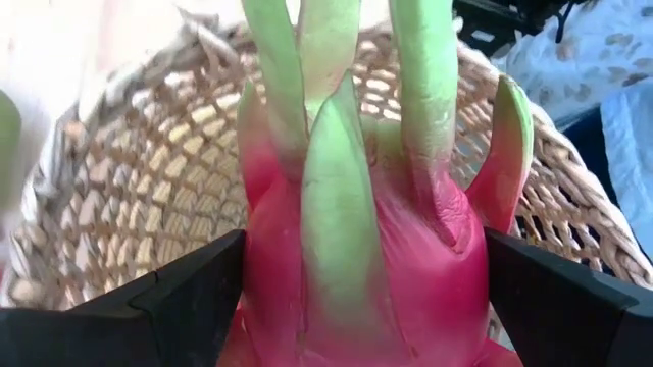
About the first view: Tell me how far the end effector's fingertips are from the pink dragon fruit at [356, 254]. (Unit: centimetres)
3.0
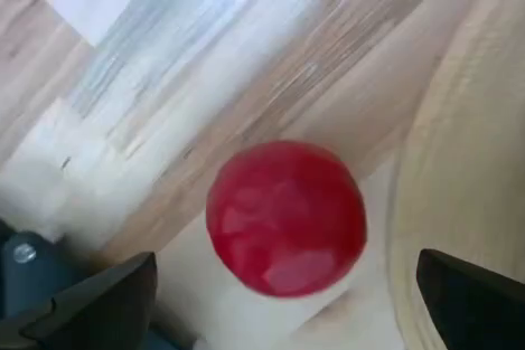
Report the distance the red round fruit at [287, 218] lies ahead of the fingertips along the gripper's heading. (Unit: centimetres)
3.0
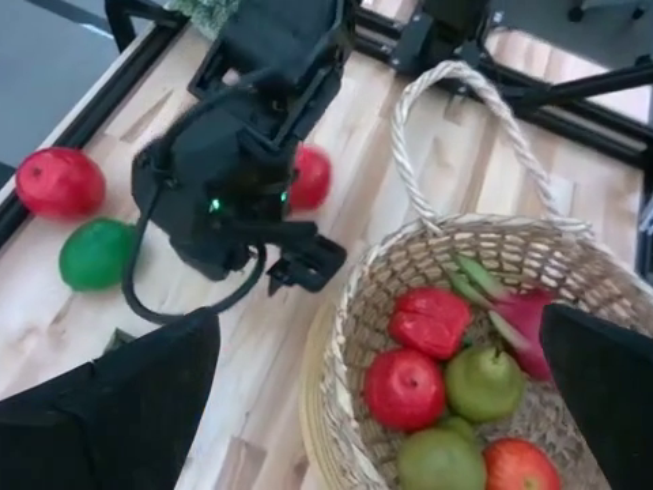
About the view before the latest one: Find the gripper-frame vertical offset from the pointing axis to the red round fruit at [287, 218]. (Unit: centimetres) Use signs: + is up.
0.4
